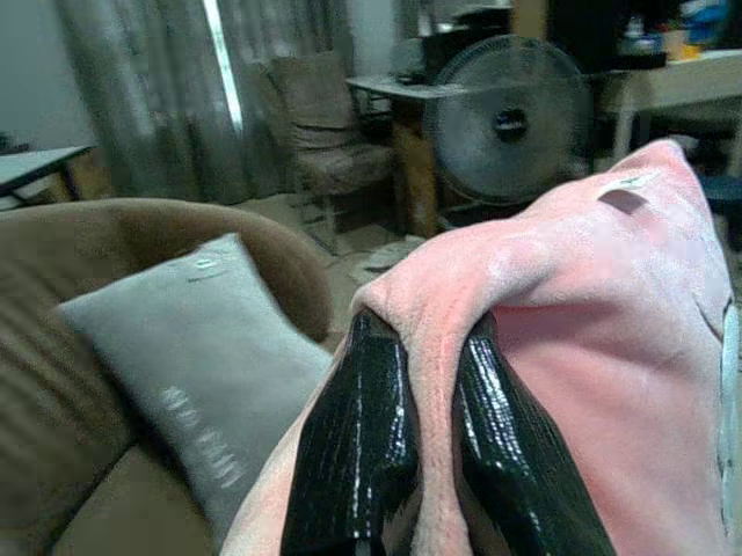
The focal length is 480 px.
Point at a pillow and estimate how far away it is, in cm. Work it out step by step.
Pixel: (191, 333)
Opposite edges: (149, 420), (292, 325)
Span in pixels = √((292 - 149)² + (420 - 325)²) = 172 px
Actual span ≈ 22.1 cm
Distance from the camera = focal length · actual span / span in pixels = 480 · 22.1 / 172 = 61.7 cm
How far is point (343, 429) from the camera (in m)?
0.06
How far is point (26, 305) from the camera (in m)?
0.66
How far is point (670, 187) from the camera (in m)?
0.20
